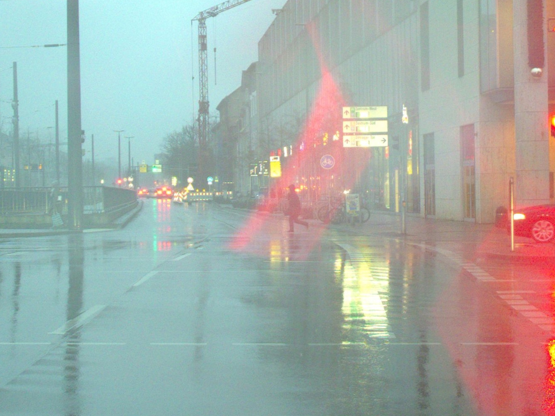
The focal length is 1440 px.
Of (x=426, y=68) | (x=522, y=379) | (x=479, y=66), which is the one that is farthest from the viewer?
(x=426, y=68)

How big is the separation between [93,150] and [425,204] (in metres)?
16.3

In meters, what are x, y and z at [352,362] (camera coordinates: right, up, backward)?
(2.93, -6.02, -56.66)

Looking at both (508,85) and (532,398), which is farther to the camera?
(508,85)

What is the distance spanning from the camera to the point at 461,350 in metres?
56.4

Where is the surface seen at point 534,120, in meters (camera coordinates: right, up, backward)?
(8.01, 2.72, -45.31)

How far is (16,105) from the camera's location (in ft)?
129

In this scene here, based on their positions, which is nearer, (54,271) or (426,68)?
(54,271)

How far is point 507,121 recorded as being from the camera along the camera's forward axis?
168 ft

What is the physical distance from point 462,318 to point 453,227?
354cm

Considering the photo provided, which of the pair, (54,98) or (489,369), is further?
(489,369)

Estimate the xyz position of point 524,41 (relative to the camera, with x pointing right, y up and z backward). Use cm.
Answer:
(771, 516, -4531)

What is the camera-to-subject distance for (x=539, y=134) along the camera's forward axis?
148 feet

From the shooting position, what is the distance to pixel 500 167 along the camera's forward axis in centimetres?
5103

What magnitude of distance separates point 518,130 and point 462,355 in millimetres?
10080

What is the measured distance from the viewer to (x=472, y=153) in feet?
179

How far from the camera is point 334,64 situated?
5675cm

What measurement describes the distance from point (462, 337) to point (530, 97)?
13706 mm

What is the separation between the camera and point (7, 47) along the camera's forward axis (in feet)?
150

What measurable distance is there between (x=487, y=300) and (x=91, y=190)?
59.9ft

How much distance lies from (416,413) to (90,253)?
16.9m

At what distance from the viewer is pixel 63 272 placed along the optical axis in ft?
130

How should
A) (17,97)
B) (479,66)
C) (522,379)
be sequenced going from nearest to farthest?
(17,97)
(522,379)
(479,66)
